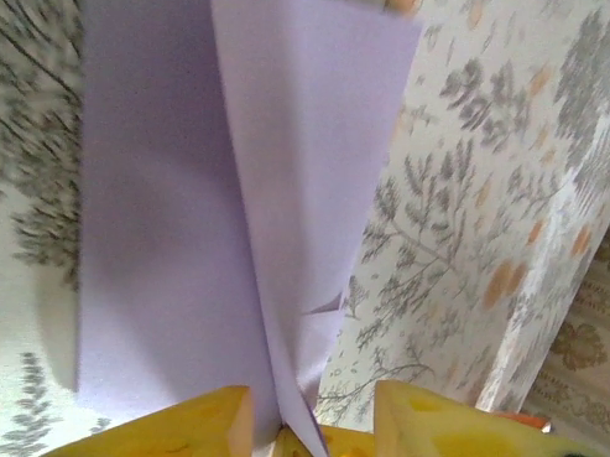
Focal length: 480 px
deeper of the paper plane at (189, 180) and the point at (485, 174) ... The point at (485, 174).
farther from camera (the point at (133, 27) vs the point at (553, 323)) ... The point at (553, 323).
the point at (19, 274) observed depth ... 93 mm.
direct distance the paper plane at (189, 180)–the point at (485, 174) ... 176 mm.
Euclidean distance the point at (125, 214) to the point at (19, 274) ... 23 mm.
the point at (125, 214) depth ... 105 mm.
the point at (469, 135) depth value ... 213 mm.
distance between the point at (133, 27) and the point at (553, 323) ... 591 mm.
